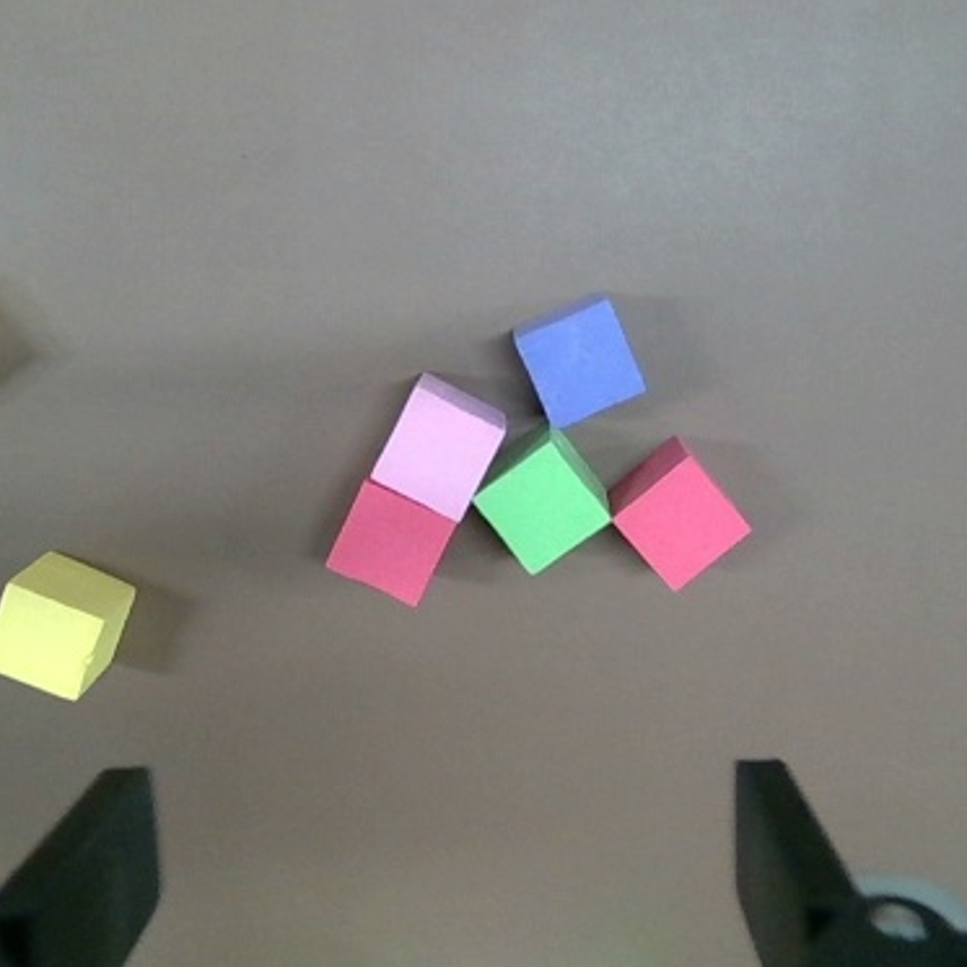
Prompt: For someone opposite the camera, to bring the red block @ x=390, y=543 closer to the green block @ x=540, y=501, should I say move it to your right or left?
Response: left

Prompt: Suppose the camera were aimed squarely at the green block @ x=540, y=501. Which way, left or right, should it pan to center the red block @ x=390, y=543?
Response: left

